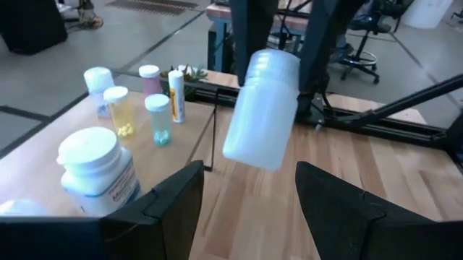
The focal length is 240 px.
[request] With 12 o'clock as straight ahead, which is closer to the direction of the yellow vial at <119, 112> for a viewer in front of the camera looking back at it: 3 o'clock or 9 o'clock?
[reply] 3 o'clock
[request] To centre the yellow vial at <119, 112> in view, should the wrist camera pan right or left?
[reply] left
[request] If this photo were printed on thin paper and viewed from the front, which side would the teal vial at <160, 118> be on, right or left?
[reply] left
